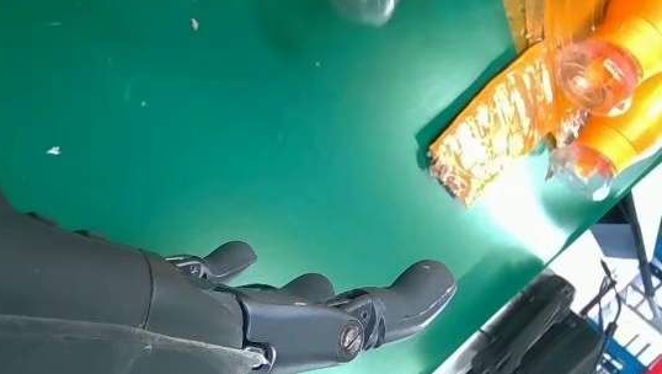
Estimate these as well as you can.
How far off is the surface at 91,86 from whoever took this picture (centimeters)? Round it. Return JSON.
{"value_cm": 23}

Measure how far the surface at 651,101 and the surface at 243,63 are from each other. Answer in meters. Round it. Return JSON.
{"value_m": 0.38}

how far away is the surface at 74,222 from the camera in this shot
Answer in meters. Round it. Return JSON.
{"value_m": 0.27}

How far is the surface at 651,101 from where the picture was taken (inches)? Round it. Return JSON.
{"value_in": 18}

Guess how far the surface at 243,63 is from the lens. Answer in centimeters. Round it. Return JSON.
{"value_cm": 27}

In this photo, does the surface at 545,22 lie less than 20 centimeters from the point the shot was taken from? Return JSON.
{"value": false}

